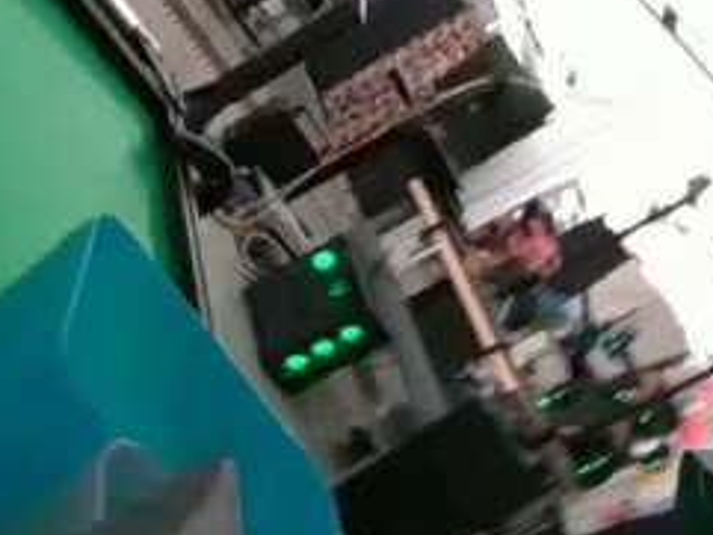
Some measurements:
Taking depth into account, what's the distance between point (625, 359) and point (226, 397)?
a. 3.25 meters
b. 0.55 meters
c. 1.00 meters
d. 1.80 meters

a. 3.25 meters

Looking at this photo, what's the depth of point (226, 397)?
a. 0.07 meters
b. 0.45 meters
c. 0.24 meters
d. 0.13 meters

b. 0.45 meters

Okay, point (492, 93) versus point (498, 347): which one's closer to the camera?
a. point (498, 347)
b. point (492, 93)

a. point (498, 347)

